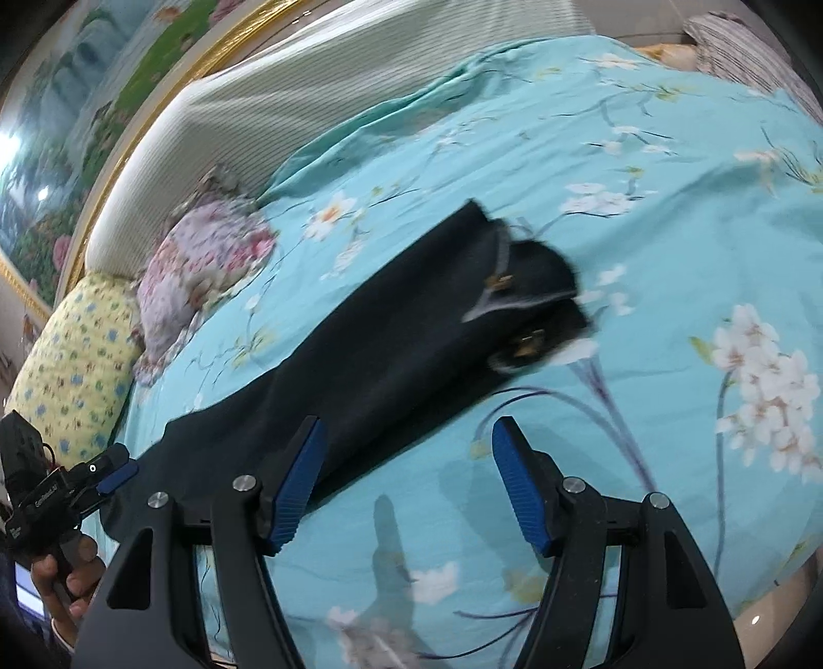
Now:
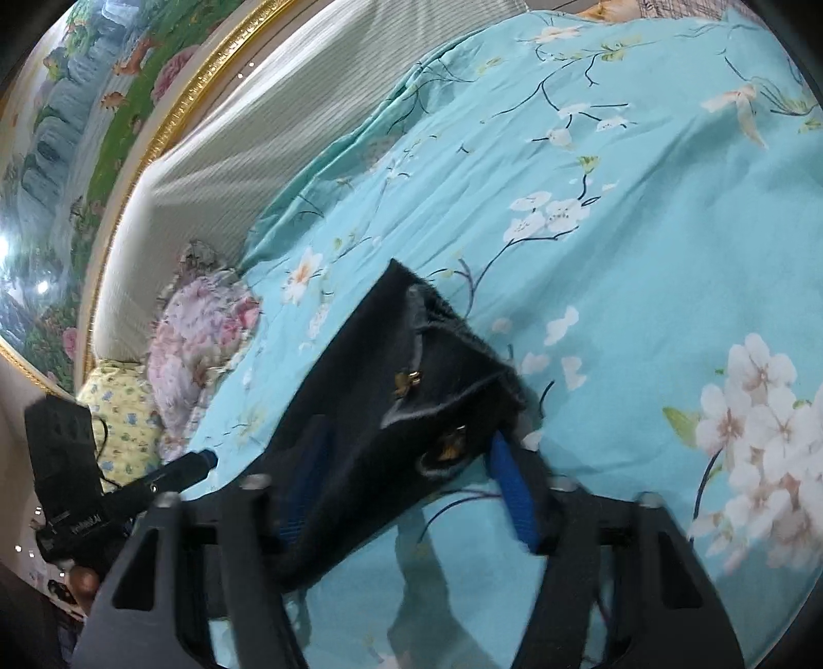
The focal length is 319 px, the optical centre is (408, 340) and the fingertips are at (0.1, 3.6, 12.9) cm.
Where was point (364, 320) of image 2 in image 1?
[436, 244]
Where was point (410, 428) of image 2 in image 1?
[500, 320]
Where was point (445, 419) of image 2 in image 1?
[529, 315]
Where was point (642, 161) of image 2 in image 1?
[680, 180]
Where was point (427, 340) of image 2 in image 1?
[518, 254]
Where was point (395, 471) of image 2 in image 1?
[469, 366]
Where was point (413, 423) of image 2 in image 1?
[506, 314]
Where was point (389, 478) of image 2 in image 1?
[461, 369]
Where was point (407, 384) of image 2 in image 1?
[499, 283]
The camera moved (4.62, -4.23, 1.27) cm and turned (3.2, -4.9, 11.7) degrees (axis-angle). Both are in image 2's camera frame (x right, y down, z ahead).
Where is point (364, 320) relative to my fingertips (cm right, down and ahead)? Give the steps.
Match in image 1: (436, 244)
Lens distortion: small
Without the rotation = (436, 244) rotated by (-3.2, 4.9, -11.7) degrees = (445, 256)
Shift in x = 445 - 364 = 81 px
Pixels from centre = 445 - 408 = 37 px
Depth = (focal length * move right - pixels from centre * move ahead) / shift = (319 * 4.62 - 37 * 1.27) / 81 = (1473.78 - 46.99) / 81 = 1426.79 / 81 = 17.6 cm
Right of the camera = (x - centre x) * depth / focal length = (364 - 408) * 17.6 / 319 = -2.4 cm
Down from the camera = (y - centre y) * depth / focal length = (320 - 340) * 17.6 / 319 = -1.1 cm
Offset = (right, down, depth) - fingertips = (-2.4, -1.1, 17.6) - (0.1, 3.6, 12.9) = (-2.5, -4.7, 4.7) cm
Between the fingers? no
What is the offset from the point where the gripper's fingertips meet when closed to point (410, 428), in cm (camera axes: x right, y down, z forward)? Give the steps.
Match in image 1: (500, 320)
Lens distortion: small
Without the rotation = (500, 320) rotated by (-3.2, 4.9, -11.7) degrees = (525, 316)
Shift in x = 525 - 410 = 115 px
Pixels from centre = 525 - 408 = 117 px
Depth = (focal length * move right - pixels from centre * move ahead) / shift = (319 * 4.62 - 117 * 1.27) / 115 = (1473.78 - 148.59) / 115 = 1325.19 / 115 = 11.5 cm
Right of the camera = (x - centre x) * depth / focal length = (410 - 408) * 11.5 / 319 = 0.1 cm
Down from the camera = (y - centre y) * depth / focal length = (428 - 340) * 11.5 / 319 = 3.2 cm
Offset = (right, down, depth) - fingertips = (0.1, 3.2, 11.5) - (0.1, 3.6, 12.9) = (0.0, -0.4, -1.4) cm
Between the fingers? yes
